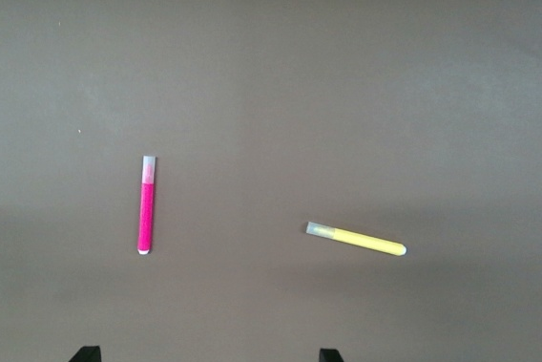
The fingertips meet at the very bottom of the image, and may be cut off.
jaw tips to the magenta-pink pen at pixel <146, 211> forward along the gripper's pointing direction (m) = 0.336
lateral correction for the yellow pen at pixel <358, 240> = right
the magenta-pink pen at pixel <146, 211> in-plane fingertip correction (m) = left: 0.109 / up: 0.037
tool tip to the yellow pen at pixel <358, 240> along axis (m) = 0.322
